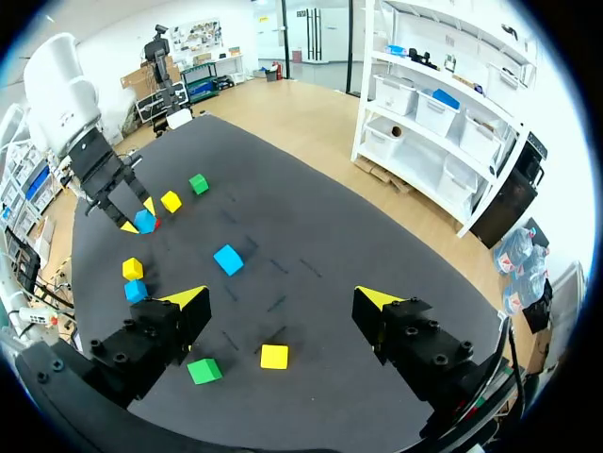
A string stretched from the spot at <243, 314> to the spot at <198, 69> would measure 395.7 cm.
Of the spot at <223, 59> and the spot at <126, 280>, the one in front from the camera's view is the spot at <126, 280>.
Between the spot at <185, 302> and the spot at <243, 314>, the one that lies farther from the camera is the spot at <243, 314>.
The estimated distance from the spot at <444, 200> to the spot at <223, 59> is 394.6 cm.
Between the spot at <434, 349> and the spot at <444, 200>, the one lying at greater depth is the spot at <444, 200>.
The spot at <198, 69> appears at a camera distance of 253.7 cm.
